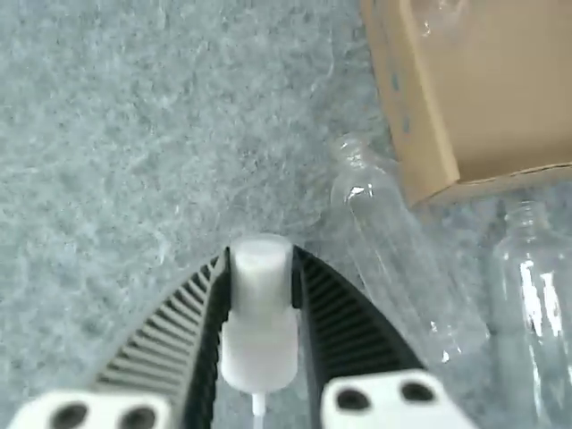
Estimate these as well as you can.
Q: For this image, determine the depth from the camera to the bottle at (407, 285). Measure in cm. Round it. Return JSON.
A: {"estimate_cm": 21}
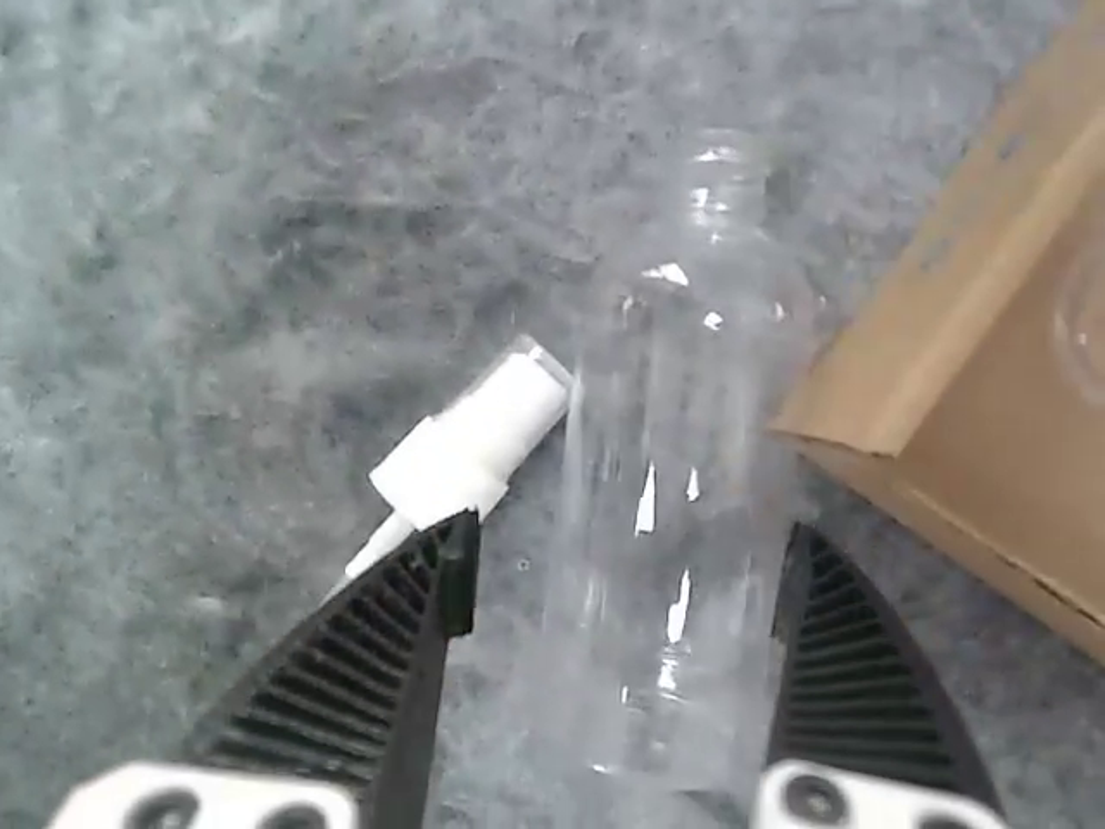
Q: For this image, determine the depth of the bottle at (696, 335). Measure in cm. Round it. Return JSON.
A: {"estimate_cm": 16}
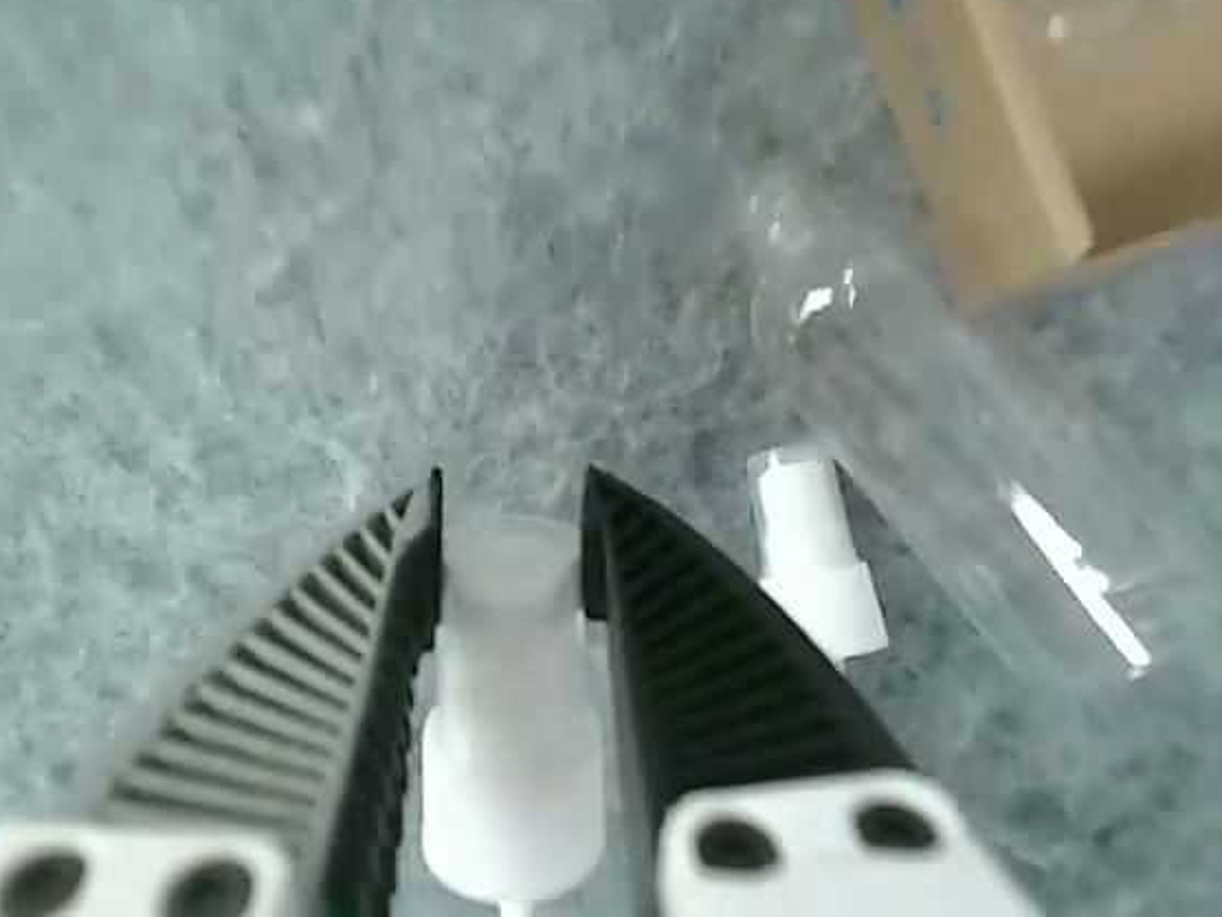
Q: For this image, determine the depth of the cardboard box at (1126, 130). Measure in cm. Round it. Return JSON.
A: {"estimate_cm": 20}
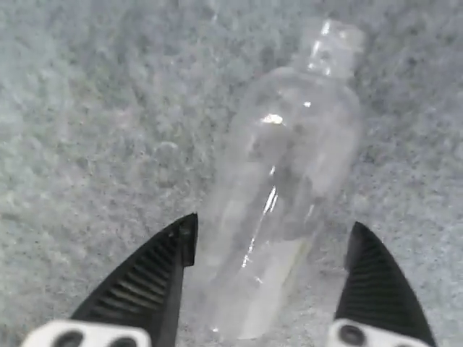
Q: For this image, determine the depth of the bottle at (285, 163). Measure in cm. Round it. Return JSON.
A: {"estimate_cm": 13}
